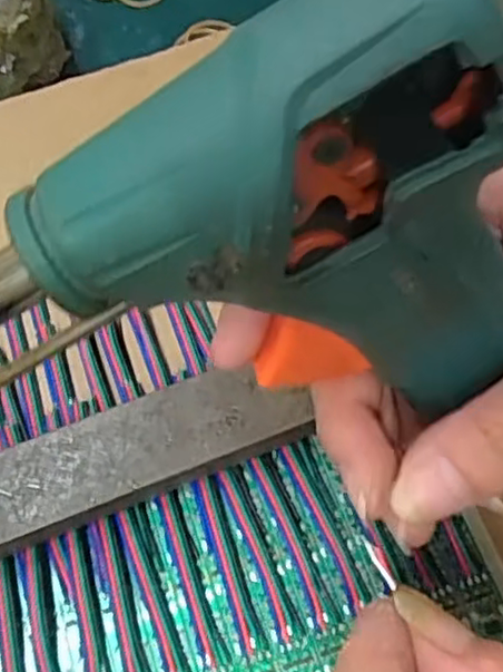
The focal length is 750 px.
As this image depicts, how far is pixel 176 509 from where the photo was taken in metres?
0.250

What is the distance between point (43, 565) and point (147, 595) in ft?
0.115

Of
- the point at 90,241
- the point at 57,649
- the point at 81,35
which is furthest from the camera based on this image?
the point at 81,35

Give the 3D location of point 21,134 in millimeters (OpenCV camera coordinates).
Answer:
(-101, -89, 324)

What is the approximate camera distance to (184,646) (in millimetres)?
233

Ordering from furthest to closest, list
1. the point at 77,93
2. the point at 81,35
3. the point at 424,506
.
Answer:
the point at 81,35
the point at 77,93
the point at 424,506

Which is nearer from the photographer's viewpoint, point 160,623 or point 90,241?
point 90,241

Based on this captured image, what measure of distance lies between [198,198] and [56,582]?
0.166m

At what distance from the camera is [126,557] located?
0.244 meters

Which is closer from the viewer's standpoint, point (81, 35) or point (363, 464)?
point (363, 464)

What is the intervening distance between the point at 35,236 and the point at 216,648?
15.7 centimetres

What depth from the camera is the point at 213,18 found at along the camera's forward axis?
1.296 ft

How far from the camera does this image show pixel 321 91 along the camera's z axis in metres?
0.113

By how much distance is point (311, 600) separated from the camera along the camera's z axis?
0.240 m

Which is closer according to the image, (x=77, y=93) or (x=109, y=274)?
(x=109, y=274)

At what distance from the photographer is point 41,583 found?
0.240 meters

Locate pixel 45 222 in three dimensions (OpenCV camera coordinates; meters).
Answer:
(-0.036, -0.020, 0.129)

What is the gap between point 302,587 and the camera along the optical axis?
0.792 feet

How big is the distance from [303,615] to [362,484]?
0.291 feet

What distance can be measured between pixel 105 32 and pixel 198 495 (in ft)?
0.863

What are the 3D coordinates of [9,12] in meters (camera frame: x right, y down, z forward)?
(-0.108, -0.144, 0.326)

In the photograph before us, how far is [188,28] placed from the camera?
0.394 metres

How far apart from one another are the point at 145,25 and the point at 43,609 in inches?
11.80
